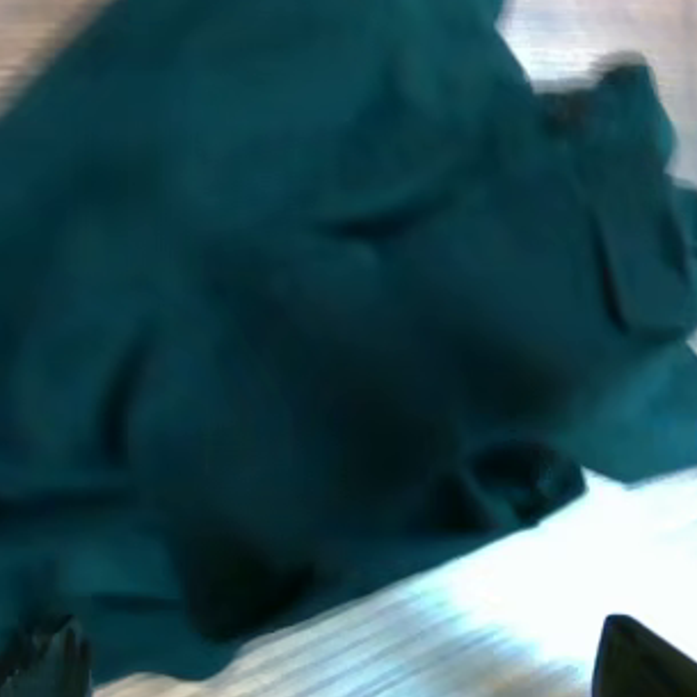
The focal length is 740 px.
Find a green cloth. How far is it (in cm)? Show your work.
Pixel: (142, 362)
Opposite edges: (13, 104), (240, 643)
Size in the image = sqrt((240 - 13)^2 + (643 - 104)^2) = 585 px
True size ≈ 18.7 cm
Depth = focal length * true size / size in the image = 740 * 18.7 / 585 = 23.7 cm
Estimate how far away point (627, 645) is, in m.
0.085
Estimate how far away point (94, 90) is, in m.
0.220
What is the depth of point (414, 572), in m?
0.297
